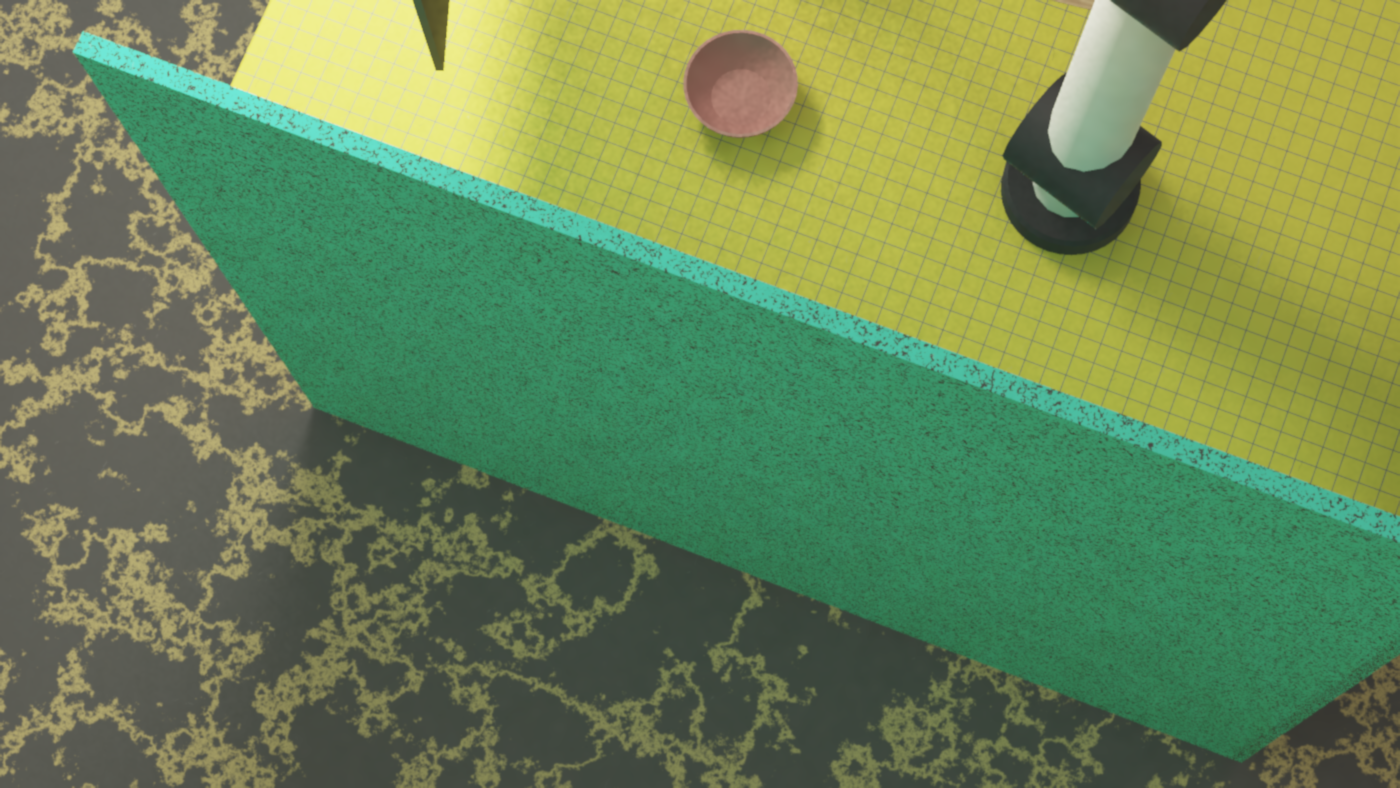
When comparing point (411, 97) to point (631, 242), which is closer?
point (631, 242)

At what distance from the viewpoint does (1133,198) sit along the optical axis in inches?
96.94

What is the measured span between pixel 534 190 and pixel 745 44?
9.82 inches

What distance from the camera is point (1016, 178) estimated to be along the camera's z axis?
2.471 meters

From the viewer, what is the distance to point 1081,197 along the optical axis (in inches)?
92.79

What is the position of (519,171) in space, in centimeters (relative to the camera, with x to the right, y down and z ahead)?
(-17.5, -21.6, 252.3)

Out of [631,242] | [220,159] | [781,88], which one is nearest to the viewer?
[631,242]

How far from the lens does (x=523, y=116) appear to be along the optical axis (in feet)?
8.325

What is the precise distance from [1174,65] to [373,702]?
1315 mm

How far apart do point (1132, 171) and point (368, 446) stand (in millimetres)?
1297

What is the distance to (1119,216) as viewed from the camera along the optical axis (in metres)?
2.458

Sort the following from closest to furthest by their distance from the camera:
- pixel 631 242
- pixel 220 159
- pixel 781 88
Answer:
1. pixel 631 242
2. pixel 220 159
3. pixel 781 88

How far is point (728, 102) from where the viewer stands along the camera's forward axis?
253.1 cm

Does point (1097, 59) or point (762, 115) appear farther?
point (762, 115)

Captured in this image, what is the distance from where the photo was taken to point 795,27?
255.4cm

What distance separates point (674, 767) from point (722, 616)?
0.646 feet

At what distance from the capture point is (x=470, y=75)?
2.550m

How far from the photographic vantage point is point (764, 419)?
8.081ft

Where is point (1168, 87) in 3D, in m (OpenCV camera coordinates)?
(0.456, -0.298, 2.527)

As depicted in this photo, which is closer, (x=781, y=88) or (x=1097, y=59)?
(x=1097, y=59)

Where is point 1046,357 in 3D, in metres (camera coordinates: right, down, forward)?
(0.328, -0.035, 2.461)

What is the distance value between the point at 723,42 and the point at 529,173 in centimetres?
22.7

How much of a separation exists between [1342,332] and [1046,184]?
0.330m
